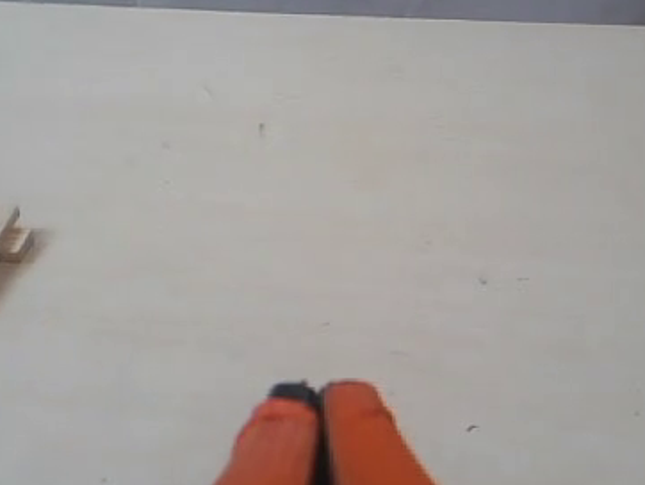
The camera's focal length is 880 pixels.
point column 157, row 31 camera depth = 64.9 cm.
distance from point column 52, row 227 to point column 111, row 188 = 4.3 cm.
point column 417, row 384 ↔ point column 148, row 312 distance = 12.6 cm.
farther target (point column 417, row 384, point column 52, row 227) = Point column 52, row 227.
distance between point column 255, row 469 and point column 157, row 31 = 59.6 cm.
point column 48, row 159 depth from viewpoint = 50.4 cm.
